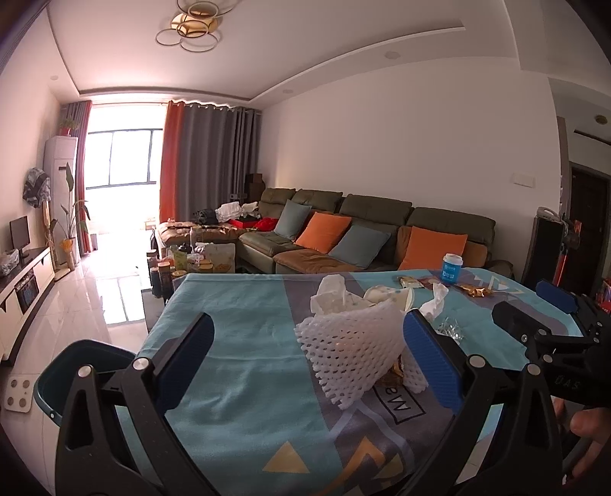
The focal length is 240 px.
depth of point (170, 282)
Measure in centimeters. 96.8 cm.
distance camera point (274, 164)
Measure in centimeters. 351.5 cm.
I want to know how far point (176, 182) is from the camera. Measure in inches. 123.4 in.
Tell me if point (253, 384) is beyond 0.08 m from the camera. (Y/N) Y.
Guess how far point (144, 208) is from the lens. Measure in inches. 130.7 in.
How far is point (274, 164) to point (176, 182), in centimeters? 158.0 cm.
